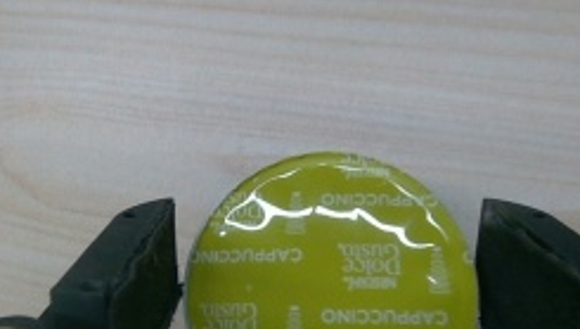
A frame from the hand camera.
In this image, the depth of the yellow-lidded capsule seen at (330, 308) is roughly 75 millimetres.
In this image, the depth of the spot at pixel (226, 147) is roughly 142 millimetres.
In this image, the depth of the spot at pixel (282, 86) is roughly 147 millimetres.
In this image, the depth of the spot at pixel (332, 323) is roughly 75 millimetres.
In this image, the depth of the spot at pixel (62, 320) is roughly 63 millimetres.
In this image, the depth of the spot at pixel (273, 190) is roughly 81 millimetres.
